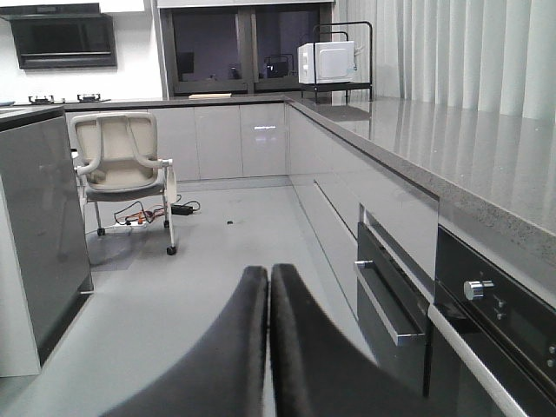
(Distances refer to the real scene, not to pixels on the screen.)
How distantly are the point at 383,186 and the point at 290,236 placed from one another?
161.3 cm

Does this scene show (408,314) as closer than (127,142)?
Yes

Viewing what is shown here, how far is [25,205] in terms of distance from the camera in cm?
157.6

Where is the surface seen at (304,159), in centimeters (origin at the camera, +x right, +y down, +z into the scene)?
(23.5, -18.7, 280.2)

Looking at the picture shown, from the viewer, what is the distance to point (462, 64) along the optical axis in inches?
80.05

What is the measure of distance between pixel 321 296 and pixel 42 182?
128.7 cm

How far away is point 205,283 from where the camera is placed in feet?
7.124

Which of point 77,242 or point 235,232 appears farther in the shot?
point 235,232

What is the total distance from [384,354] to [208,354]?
1374mm

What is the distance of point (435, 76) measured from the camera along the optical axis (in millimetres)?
2271

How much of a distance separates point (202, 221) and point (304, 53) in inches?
53.99

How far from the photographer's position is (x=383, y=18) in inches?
121.50

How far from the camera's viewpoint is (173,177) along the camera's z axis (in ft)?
8.519

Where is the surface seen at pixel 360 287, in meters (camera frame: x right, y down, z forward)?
(0.326, 0.353, 1.536)

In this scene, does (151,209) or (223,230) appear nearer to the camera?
(223,230)

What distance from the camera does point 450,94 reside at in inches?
83.29

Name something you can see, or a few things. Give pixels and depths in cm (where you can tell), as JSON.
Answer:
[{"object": "white microwave", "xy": [325, 62], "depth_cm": 271.1}, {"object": "gas hob", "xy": [52, 98]}, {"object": "pale grey floor", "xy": [208, 252], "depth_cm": 256.1}, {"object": "built-in oven", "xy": [499, 316], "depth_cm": 65.9}, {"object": "extractor hood", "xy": [64, 39]}, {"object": "cream chair", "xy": [122, 161], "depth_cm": 246.0}]

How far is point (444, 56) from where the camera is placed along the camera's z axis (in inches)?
85.97
